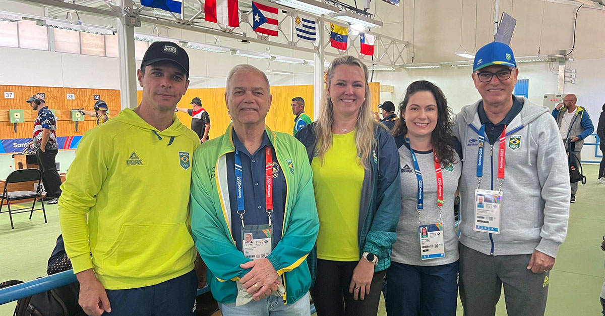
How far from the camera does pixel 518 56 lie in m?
12.7

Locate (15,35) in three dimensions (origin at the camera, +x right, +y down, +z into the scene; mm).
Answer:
(-8723, -3714, 12094)

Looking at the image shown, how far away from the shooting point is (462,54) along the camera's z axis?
36.8ft

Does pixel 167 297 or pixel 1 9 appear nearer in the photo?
pixel 167 297

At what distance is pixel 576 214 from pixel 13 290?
685cm

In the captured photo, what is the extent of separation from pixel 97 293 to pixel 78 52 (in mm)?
14670

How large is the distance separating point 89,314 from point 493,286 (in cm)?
176

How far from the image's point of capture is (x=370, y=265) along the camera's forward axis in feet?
5.69

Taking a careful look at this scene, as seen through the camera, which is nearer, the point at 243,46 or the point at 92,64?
the point at 92,64

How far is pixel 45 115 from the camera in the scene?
273 inches

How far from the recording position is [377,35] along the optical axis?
12859 mm

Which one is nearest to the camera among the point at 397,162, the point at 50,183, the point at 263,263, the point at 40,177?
the point at 263,263

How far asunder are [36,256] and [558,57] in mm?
13815

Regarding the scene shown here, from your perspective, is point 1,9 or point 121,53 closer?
point 121,53

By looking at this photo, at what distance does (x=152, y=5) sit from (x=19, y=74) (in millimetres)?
9140

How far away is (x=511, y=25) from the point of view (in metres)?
3.38

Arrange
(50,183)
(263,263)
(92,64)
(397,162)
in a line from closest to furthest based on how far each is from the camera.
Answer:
(263,263), (397,162), (50,183), (92,64)

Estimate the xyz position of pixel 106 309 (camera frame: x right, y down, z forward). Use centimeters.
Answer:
(-74, 57, 150)

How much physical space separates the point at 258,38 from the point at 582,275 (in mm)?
5853

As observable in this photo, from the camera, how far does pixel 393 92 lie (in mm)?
15414

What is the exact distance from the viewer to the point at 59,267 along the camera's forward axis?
173 centimetres

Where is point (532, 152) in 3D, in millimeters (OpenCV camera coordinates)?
(1050, -26, 1819)

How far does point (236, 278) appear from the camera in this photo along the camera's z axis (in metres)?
1.54
